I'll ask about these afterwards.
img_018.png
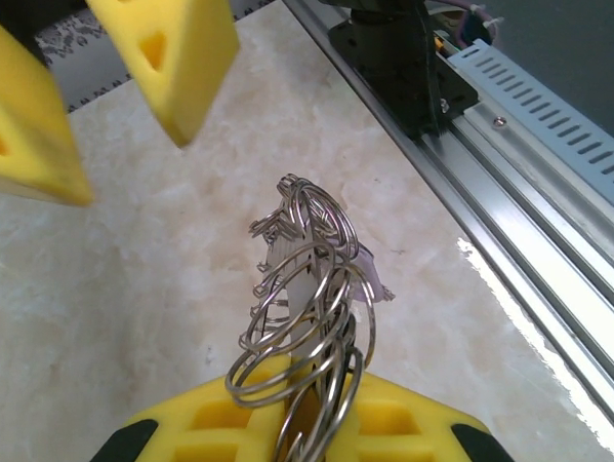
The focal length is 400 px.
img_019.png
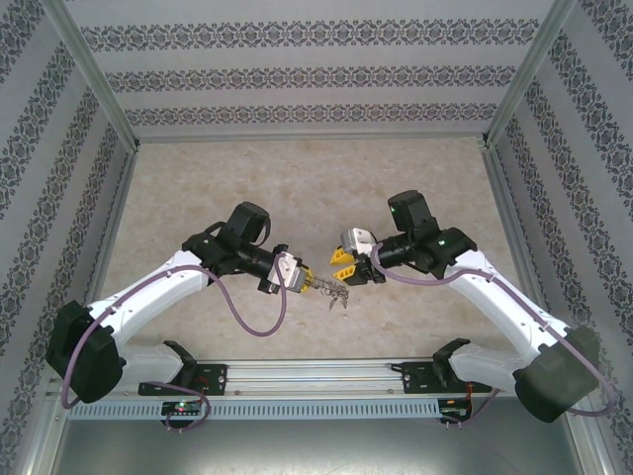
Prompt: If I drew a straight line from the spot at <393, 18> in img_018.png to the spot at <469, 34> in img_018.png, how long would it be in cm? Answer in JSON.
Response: {"estimate_cm": 11.5}

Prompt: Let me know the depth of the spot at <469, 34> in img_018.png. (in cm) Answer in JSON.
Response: {"estimate_cm": 40.7}

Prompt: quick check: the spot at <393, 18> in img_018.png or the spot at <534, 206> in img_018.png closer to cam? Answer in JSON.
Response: {"estimate": "spot at <534, 206> in img_018.png"}

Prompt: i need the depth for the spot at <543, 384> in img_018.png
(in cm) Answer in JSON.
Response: {"estimate_cm": 23.6}

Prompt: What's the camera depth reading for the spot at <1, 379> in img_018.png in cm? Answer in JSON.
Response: {"estimate_cm": 35.9}

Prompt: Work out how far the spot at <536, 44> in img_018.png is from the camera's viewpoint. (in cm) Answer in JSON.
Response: {"estimate_cm": 37.2}

